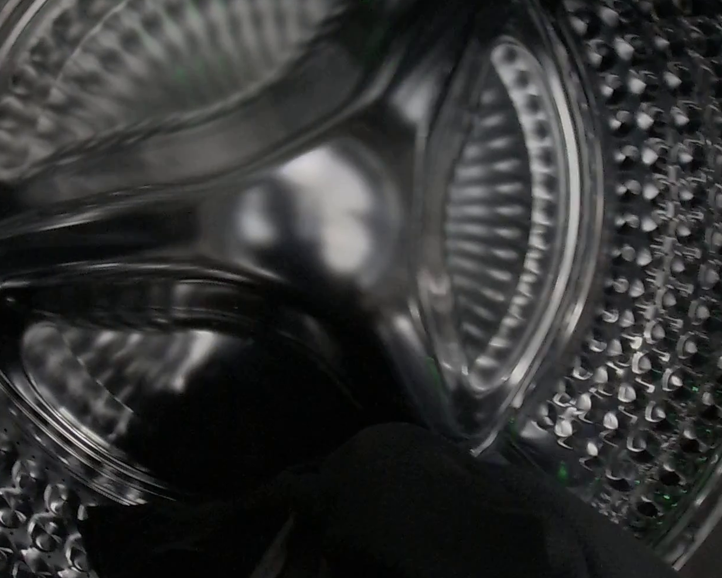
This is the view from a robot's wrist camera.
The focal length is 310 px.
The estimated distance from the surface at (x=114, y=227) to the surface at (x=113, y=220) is 0.4cm.
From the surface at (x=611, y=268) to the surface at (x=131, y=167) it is 35.6cm.
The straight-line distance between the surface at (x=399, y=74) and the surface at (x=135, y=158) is 13.9cm.
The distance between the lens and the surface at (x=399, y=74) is 14.4cm.
